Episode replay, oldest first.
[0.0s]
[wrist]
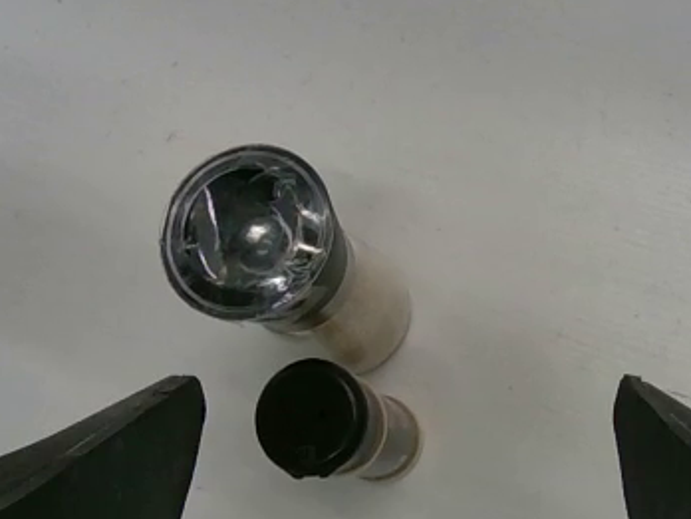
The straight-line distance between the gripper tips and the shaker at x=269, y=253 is 5in.
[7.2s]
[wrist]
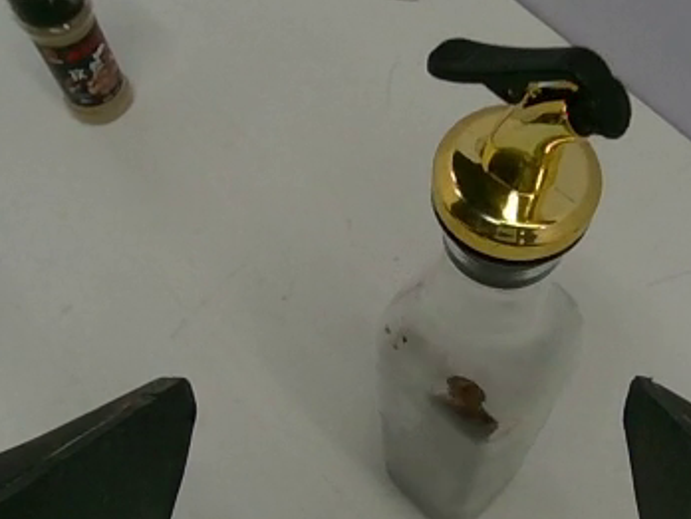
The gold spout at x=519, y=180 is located 2in from the end effector's fingertips.
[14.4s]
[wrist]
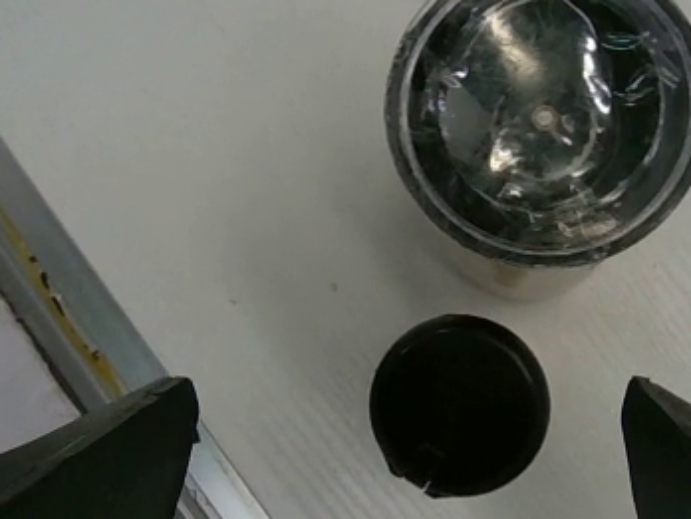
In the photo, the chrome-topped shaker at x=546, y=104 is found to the right of the gripper.
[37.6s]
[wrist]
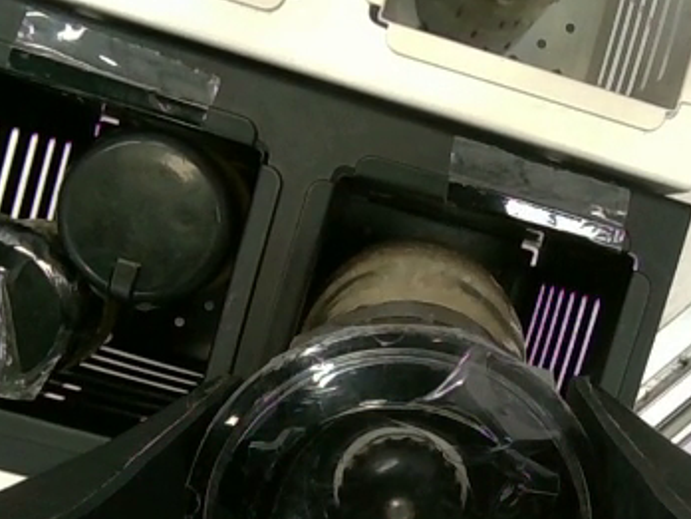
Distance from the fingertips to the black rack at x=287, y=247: 2in.
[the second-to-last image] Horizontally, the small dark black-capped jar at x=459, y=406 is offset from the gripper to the right.
